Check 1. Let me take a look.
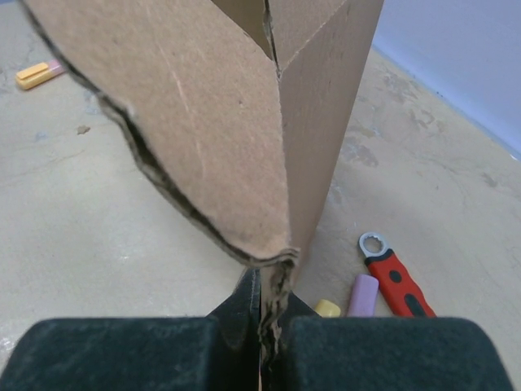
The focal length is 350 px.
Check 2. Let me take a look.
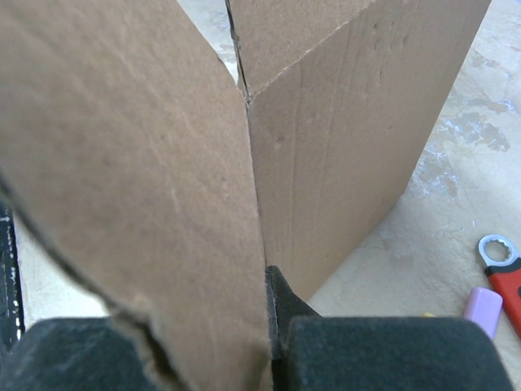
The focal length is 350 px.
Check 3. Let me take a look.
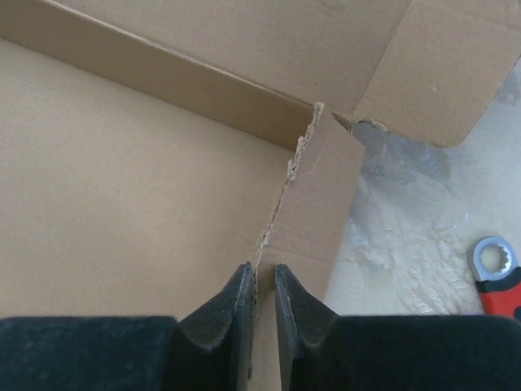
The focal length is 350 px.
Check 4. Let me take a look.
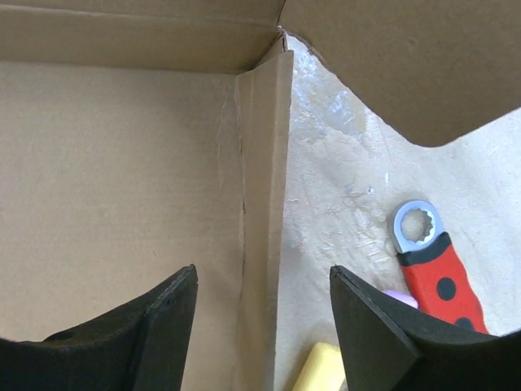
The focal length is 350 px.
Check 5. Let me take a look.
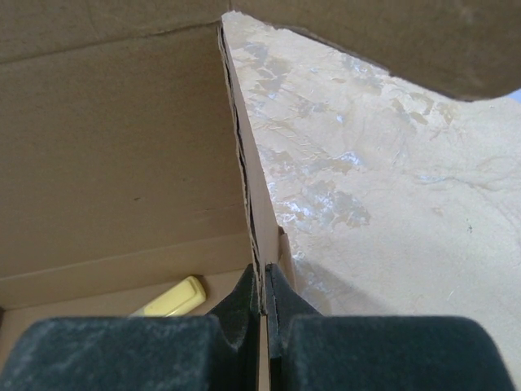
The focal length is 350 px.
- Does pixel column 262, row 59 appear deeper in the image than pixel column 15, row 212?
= yes
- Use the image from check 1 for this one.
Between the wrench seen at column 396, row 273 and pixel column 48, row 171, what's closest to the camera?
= wrench seen at column 396, row 273
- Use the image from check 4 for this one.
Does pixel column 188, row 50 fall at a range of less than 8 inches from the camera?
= yes
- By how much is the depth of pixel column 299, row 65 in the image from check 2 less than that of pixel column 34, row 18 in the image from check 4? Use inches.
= 1.2
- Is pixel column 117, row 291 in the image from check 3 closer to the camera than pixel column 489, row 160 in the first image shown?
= yes
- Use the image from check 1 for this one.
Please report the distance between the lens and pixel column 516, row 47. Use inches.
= 18.1
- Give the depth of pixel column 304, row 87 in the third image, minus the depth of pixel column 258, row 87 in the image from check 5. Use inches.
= -7.8
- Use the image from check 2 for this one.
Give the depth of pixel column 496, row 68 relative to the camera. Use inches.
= 16.3
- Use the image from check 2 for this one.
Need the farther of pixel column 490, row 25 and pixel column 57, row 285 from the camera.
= pixel column 490, row 25
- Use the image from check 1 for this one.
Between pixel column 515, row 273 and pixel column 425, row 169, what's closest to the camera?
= pixel column 515, row 273
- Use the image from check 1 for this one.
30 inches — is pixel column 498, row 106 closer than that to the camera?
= yes
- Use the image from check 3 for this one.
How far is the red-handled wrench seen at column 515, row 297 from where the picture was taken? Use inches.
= 9.2
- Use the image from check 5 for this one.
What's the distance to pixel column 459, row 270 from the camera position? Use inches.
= 10.5
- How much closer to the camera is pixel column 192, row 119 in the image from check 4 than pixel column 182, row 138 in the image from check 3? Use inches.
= 1.7
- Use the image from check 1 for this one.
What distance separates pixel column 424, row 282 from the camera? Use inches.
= 14.4
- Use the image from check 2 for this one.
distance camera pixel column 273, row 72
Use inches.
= 4.1
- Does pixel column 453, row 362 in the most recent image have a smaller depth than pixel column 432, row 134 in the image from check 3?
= yes
